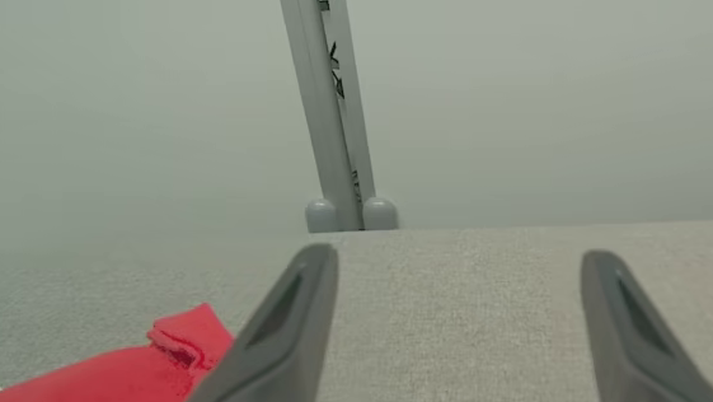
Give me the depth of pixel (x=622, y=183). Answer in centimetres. ~65.1 cm
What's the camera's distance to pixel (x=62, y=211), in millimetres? ~861 mm
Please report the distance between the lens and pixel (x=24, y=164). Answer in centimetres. ~83.9 cm
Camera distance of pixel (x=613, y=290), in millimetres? ~90 mm
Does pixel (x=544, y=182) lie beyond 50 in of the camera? no
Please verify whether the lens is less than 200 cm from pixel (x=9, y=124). yes
